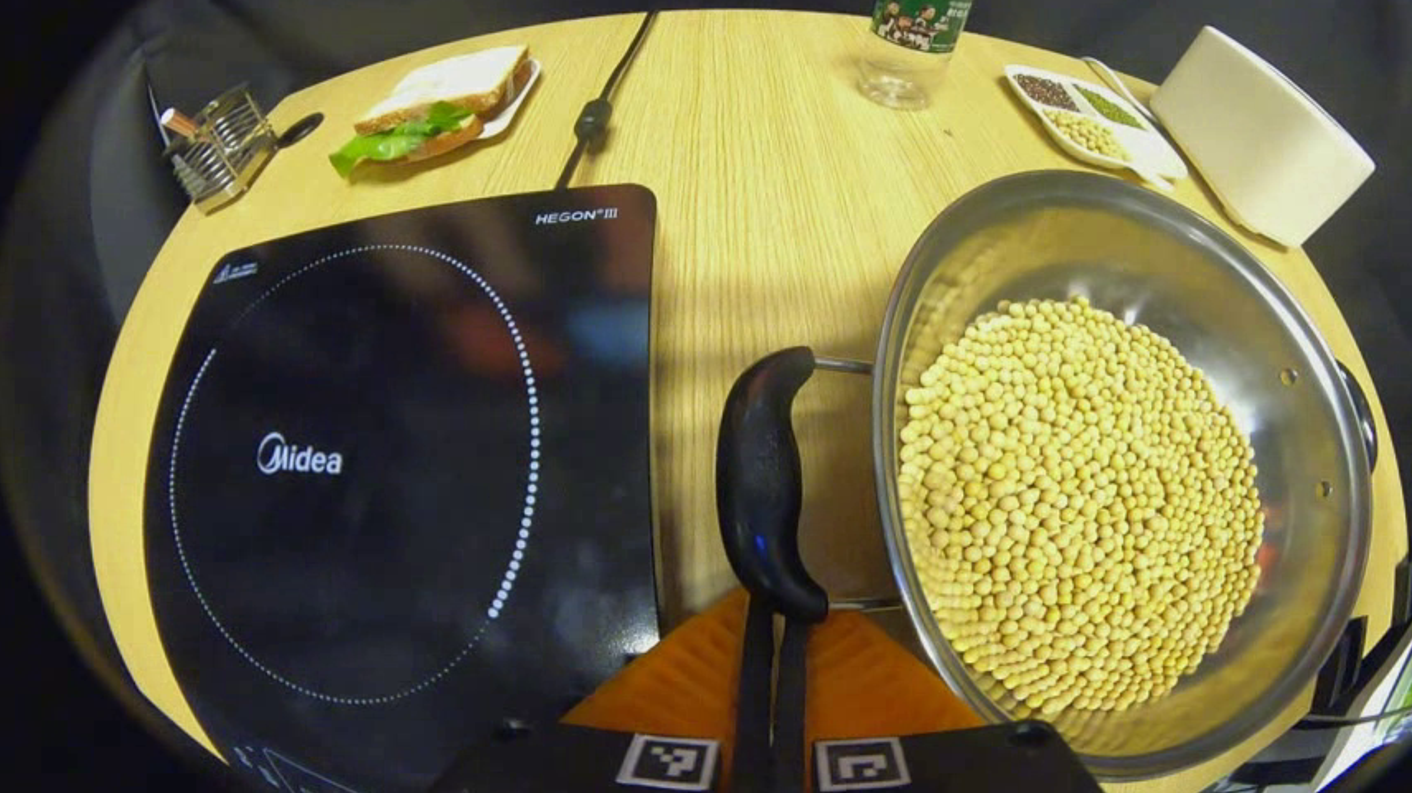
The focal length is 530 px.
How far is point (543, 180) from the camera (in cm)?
24.7
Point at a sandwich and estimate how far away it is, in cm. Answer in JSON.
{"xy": [454, 94], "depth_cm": 22.8}
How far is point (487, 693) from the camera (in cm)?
9.8
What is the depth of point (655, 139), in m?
0.271
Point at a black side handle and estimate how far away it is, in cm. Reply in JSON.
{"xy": [754, 452], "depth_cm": 12.2}
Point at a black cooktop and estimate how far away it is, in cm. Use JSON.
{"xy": [395, 510], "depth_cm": 11.7}
